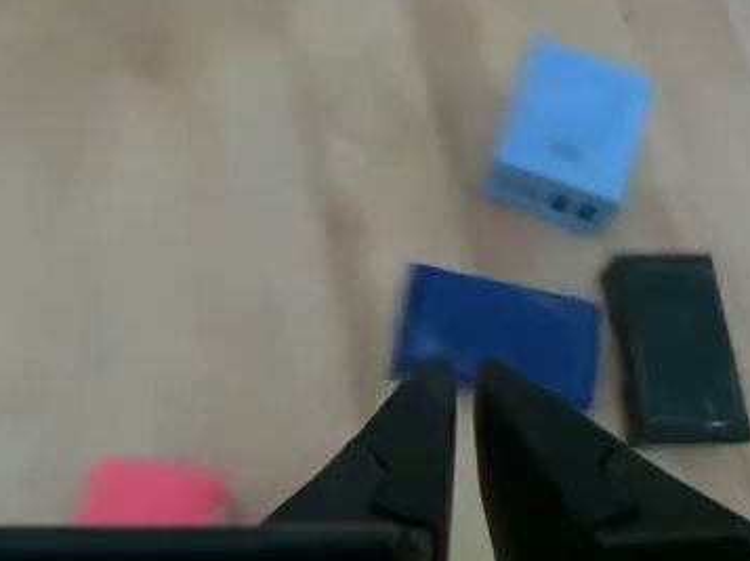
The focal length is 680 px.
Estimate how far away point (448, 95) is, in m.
0.264
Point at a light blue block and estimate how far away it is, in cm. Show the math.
Position in the image: (568, 146)
Edges: (545, 220), (594, 57)
Apparent size = sqrt((594 - 545)^2 + (220 - 57)^2) = 170 px
True size ≈ 6.0 cm
Distance = focal length * true size / apparent size = 680 * 6.0 / 170 = 24.0 cm
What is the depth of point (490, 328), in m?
0.208
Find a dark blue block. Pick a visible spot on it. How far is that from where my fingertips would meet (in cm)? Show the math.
Where the fingertips would meet: pixel (461, 380), depth ≈ 11.0 cm
Dark blue block: pixel (473, 318), depth ≈ 20.9 cm
Ahead = object depth - fingertip depth = 20.9 - 11.0 = 9.9 cm
Right of the fingertips ≈ 1.3 cm
Down from the fingertips ≈ -0.2 cm
Straight-line distance = sqrt(ahead^2 + right^2 + down^2) = sqrt(9.9^2 + 1.3^2 + (-0.2)^2) = 10.0 cm
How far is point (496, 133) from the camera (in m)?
0.259
